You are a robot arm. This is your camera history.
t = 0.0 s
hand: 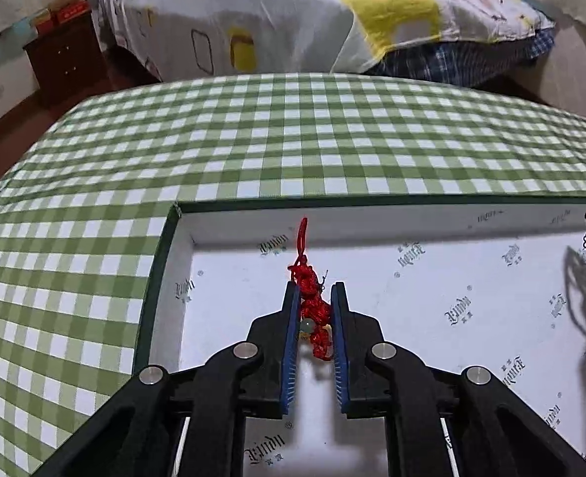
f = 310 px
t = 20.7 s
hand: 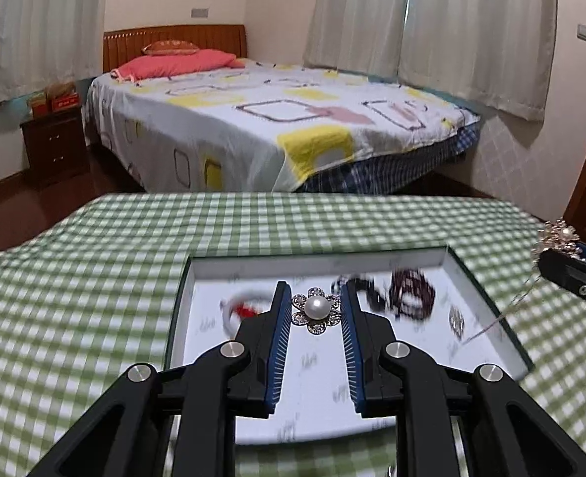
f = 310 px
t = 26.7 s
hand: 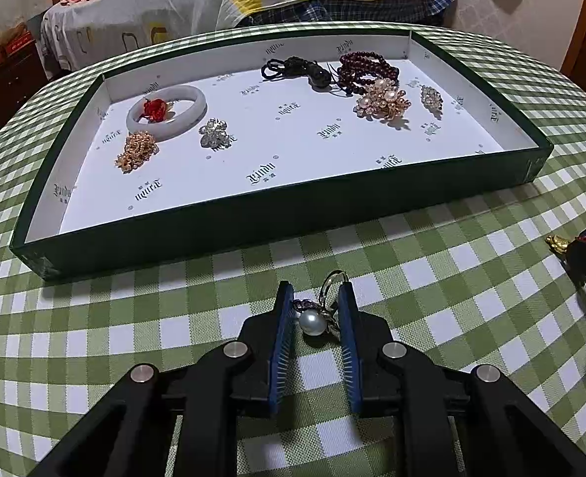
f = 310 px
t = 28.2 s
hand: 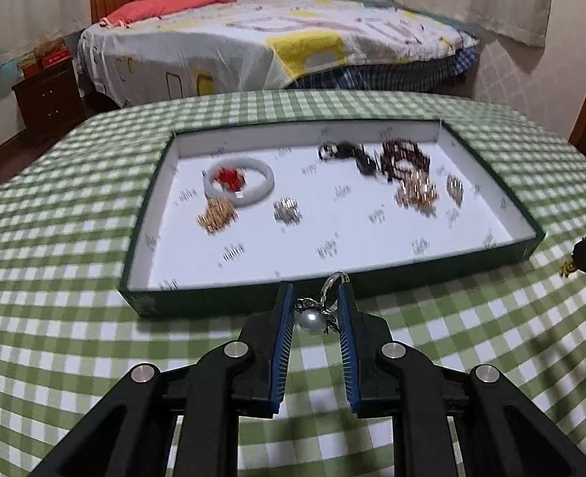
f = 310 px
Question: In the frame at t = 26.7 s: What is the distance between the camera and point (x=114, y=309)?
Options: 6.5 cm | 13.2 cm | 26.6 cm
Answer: 13.2 cm

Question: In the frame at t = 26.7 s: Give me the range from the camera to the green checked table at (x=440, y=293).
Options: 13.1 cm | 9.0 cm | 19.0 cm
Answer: 13.1 cm

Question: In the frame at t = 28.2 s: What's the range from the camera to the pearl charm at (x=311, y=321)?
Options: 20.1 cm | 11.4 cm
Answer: 11.4 cm

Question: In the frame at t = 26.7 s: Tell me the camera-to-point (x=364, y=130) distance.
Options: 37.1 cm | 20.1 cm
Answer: 20.1 cm

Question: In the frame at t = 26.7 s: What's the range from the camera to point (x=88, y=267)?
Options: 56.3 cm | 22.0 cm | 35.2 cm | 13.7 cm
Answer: 13.7 cm

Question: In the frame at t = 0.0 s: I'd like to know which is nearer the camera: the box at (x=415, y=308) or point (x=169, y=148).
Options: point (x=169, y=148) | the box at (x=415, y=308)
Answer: the box at (x=415, y=308)

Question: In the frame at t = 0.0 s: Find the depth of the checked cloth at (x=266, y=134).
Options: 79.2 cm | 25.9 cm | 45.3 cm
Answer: 25.9 cm

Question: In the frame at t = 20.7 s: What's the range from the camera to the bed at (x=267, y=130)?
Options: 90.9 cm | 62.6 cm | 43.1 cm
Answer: 62.6 cm

